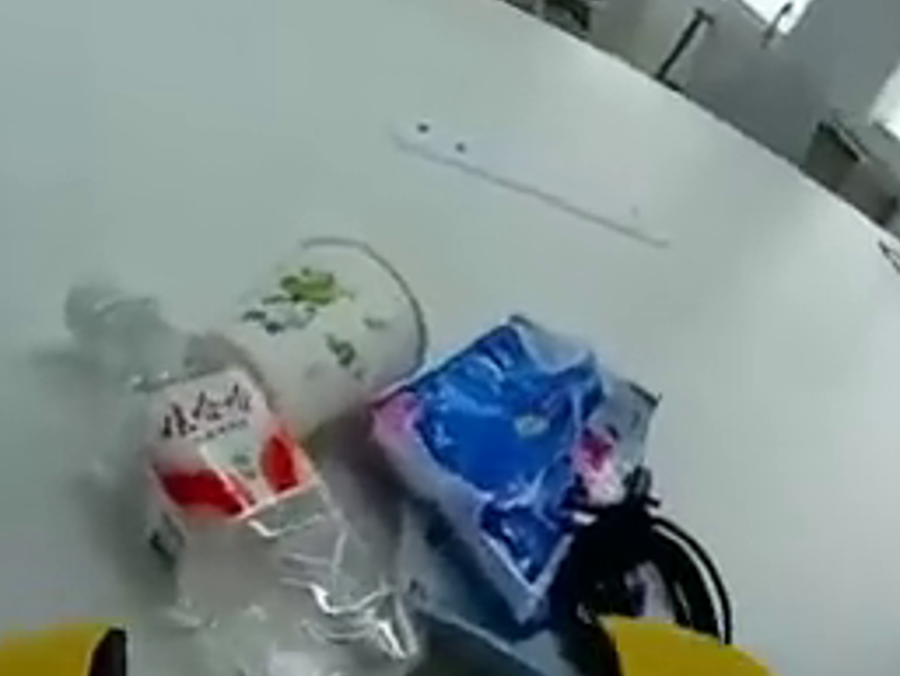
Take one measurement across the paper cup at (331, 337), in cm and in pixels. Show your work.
True size ≈ 6.2 cm
Edge pixels: (271, 270), (379, 390)
Size in pixels = √((379 - 271)² + (390 - 270)²) = 161 px
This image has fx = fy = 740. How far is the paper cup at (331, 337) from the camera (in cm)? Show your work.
Distance = focal length × true size / size in pixels = 740 × 6.2 / 161 = 28.5 cm
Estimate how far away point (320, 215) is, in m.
0.427
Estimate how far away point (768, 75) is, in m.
1.757
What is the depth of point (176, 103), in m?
0.451
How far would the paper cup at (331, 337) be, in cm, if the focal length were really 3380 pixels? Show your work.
Distance = focal length × true size / size in pixels = 3380 × 6.2 / 161 = 130.2 cm
